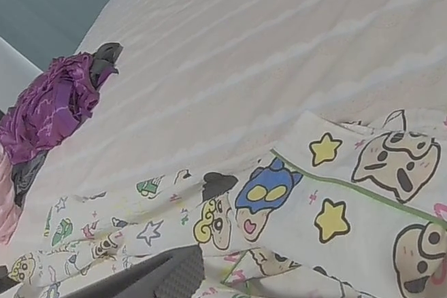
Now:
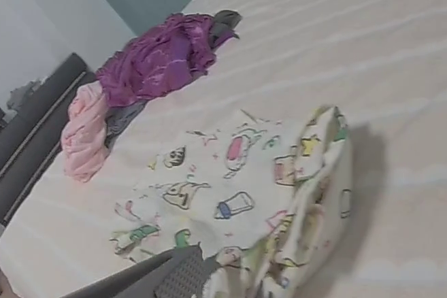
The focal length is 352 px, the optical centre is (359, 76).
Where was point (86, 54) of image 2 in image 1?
[1, 103]
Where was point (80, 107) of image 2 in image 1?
out of view
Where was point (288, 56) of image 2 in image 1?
[150, 91]
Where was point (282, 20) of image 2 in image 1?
[151, 49]
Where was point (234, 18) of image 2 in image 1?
[115, 51]
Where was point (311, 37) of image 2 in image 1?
[169, 66]
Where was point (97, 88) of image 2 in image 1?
out of view
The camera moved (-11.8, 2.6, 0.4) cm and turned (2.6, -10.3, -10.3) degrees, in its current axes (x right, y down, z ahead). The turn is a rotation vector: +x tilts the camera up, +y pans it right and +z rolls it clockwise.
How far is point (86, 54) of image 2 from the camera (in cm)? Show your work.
Match in image 1: (1, 103)
Lens distortion: too large to triangulate
Depth by eye ≈ 212.3 cm
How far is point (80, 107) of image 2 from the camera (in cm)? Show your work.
Match in image 1: out of view, so can't triangulate
Depth by eye ≈ 66.5 cm
